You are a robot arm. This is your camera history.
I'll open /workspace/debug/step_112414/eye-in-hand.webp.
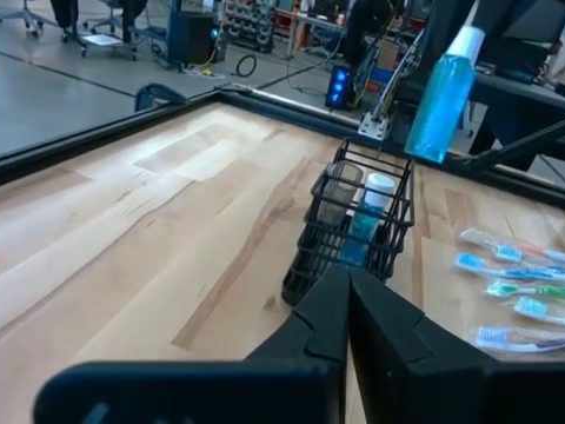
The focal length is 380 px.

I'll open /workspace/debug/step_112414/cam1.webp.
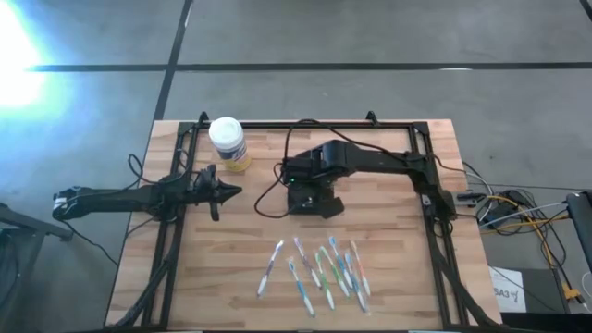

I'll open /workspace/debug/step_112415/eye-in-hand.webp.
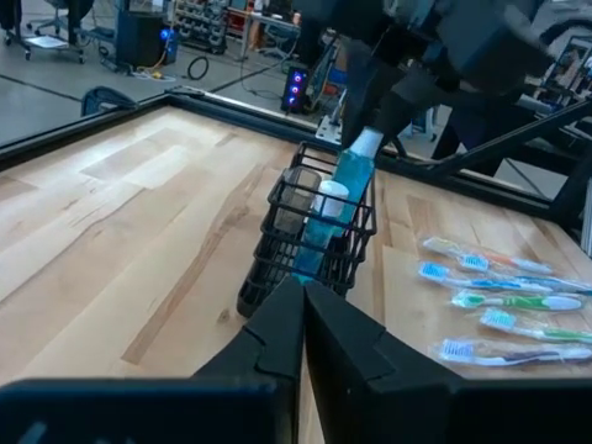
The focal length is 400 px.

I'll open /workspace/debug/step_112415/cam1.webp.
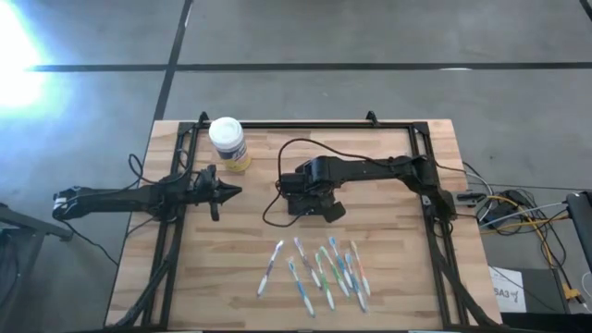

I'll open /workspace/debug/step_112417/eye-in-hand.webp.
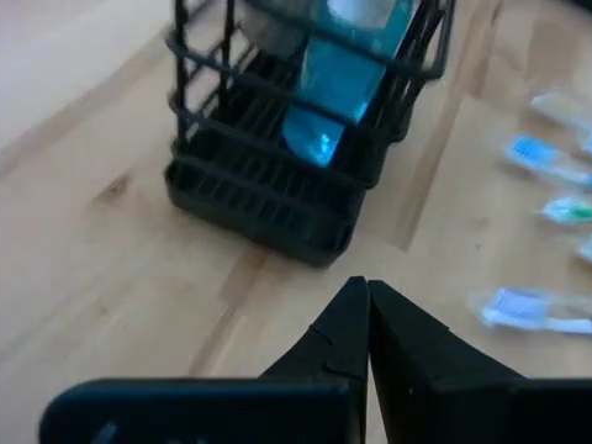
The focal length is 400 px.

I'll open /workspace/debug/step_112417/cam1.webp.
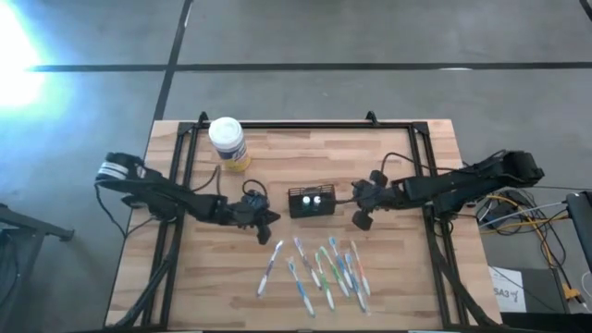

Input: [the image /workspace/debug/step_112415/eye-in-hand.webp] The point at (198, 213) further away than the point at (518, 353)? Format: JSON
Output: {"value": true}
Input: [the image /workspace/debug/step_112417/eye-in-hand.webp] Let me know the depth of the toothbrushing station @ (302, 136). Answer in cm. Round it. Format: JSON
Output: {"value_cm": 20}
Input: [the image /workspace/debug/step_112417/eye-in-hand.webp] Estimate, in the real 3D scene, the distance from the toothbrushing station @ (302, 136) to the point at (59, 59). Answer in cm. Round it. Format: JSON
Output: {"value_cm": 17}
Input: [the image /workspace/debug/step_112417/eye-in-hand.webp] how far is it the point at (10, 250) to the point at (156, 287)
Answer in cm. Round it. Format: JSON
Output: {"value_cm": 6}
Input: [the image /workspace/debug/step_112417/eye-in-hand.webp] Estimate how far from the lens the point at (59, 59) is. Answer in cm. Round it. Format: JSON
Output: {"value_cm": 26}
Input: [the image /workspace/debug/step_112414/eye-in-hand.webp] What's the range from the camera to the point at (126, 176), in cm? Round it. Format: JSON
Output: {"value_cm": 44}
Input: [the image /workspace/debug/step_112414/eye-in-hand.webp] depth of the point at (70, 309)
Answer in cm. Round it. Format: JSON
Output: {"value_cm": 28}
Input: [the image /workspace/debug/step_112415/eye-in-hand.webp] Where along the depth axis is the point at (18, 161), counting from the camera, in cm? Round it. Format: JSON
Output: {"value_cm": 41}
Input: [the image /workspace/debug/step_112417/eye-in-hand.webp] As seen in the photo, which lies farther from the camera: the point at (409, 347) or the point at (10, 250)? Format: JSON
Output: {"value": "point at (10, 250)"}
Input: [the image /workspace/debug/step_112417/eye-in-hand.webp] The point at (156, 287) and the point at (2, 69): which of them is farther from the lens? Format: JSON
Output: {"value": "point at (2, 69)"}
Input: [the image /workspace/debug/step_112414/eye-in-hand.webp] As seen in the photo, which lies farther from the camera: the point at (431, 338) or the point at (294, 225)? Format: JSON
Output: {"value": "point at (294, 225)"}
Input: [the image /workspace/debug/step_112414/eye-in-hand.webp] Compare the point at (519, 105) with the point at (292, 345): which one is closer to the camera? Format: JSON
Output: {"value": "point at (292, 345)"}
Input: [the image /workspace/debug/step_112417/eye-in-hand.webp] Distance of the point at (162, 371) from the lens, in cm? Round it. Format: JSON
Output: {"value_cm": 17}
